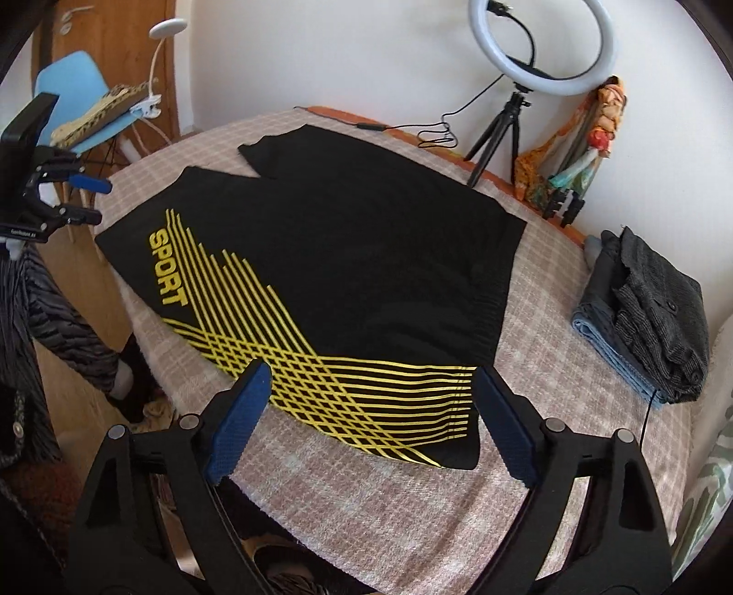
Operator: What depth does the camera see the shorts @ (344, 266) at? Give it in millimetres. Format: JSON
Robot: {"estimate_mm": 272}
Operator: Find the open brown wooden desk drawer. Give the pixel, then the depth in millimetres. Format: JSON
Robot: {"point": null, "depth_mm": null}
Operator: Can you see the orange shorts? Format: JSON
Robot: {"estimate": false}
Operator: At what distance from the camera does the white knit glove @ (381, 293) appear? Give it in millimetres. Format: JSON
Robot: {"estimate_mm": null}
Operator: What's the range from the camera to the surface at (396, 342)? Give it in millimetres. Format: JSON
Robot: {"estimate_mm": 230}
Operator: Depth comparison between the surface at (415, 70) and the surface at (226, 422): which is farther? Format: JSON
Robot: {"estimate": "surface at (415, 70)"}
